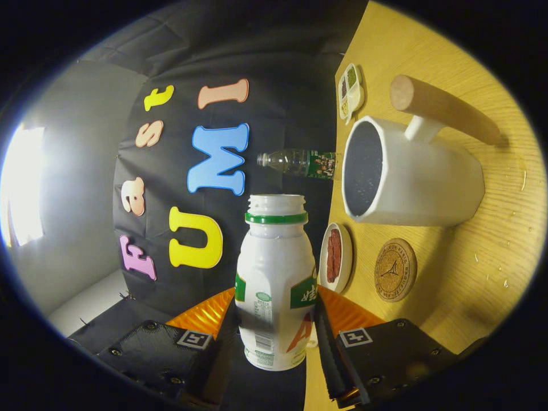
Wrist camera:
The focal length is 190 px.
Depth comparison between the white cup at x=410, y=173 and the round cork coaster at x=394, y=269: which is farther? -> The round cork coaster
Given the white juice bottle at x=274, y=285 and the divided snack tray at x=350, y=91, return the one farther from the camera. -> The divided snack tray
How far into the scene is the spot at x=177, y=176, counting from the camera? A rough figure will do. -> Roughly 77 cm
